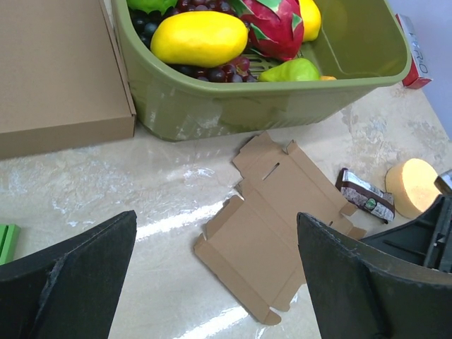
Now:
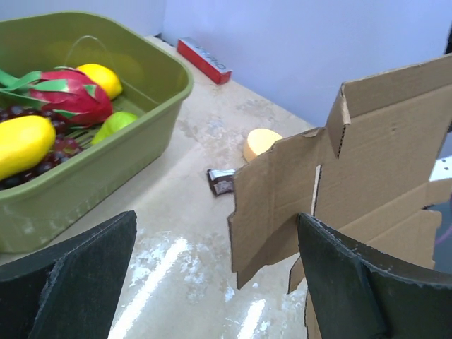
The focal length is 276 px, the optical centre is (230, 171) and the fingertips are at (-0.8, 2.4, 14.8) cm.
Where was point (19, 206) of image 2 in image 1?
[181, 97]
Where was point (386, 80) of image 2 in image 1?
out of view
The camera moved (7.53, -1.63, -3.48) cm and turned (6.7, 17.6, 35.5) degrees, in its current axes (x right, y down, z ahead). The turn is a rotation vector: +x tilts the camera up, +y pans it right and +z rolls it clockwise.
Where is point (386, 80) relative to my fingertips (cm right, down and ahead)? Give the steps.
Match in image 1: out of view, so can't triangulate
Depth ≈ 13.7 cm
Right of the camera = (x − centre x) × depth ÷ focal length = (386 − 230) × 13.7 ÷ 276 = 7.7 cm
Down from the camera = (y − centre y) × depth ÷ focal length = (80 − 171) × 13.7 ÷ 276 = -4.5 cm
Offset = (right, down, depth) − fingertips = (7.7, -4.5, 13.7) − (-0.8, 2.4, 14.8) = (8.5, -6.9, -1.1) cm
Between the fingers? no
